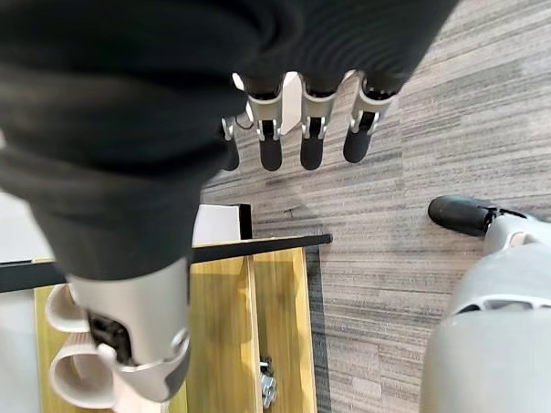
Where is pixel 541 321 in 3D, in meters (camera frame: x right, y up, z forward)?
(0.106, -0.046, 0.116)

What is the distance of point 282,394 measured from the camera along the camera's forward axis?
0.69m

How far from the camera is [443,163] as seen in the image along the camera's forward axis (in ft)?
1.96

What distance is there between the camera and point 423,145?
618mm

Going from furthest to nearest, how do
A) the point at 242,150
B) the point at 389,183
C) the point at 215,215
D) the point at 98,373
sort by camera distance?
the point at 242,150 → the point at 215,215 → the point at 389,183 → the point at 98,373

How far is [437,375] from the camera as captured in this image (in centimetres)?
11.8

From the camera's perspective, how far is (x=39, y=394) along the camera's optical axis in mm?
428

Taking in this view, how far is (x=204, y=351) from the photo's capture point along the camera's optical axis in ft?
1.87

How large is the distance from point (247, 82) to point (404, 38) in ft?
0.19

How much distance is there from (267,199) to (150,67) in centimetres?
82.2

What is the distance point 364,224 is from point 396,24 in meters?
0.66

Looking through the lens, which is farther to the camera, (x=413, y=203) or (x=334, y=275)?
(x=334, y=275)

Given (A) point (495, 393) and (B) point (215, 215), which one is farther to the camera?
(B) point (215, 215)

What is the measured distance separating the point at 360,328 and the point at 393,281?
0.475 ft

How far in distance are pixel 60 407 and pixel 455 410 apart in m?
0.59

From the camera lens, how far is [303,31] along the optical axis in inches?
2.36

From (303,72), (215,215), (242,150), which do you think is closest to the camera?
(303,72)

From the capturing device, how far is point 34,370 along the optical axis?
0.43 meters

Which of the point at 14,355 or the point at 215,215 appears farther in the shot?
the point at 215,215

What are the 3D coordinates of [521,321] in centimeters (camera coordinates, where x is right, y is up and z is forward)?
(10.0, -4.7, 11.9)

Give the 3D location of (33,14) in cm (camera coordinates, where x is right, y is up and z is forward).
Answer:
(-2.9, 2.3, 3.3)

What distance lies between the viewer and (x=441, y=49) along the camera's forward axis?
60.5 centimetres

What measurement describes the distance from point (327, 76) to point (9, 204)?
22.37 inches
